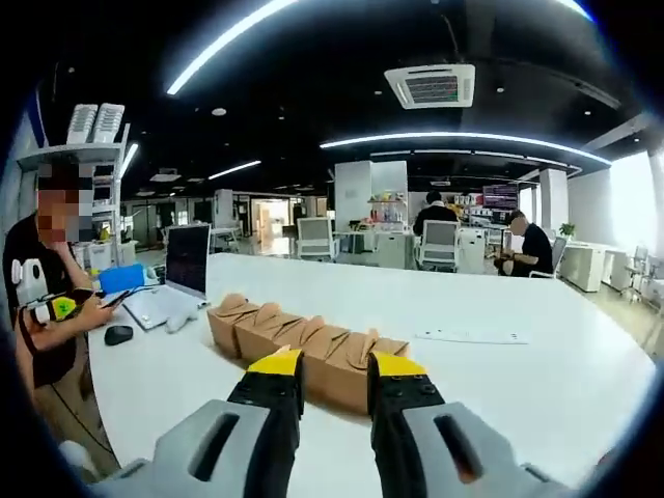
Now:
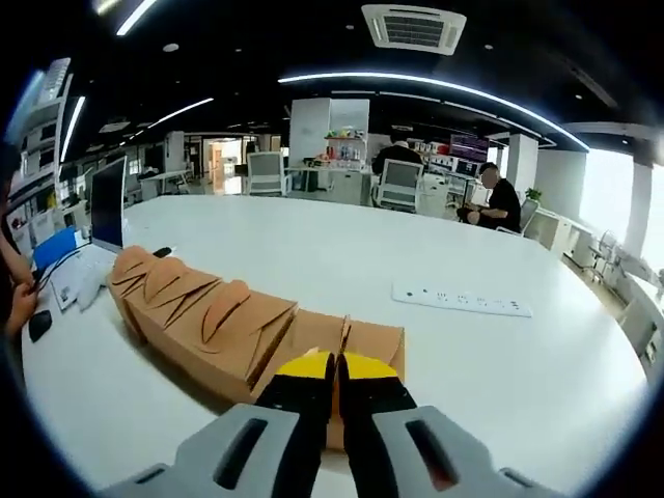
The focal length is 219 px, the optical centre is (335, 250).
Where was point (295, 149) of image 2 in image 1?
[340, 212]
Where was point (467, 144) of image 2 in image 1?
[498, 194]
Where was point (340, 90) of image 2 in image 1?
[378, 152]
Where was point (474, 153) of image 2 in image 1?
[505, 201]
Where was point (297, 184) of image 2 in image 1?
[344, 246]
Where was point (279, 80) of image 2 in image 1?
[321, 145]
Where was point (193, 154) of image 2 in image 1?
[242, 212]
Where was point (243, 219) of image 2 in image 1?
[303, 280]
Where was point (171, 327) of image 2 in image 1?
[278, 339]
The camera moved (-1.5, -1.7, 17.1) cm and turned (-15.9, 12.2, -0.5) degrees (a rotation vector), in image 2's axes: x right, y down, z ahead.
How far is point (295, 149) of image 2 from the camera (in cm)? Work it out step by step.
Same point in image 1: (340, 212)
Lens distortion: too large to triangulate
Estimated depth ≈ 484.0 cm
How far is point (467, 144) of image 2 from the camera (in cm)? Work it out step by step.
Same point in image 1: (498, 194)
Lens distortion: too large to triangulate
Estimated depth ≈ 229.6 cm
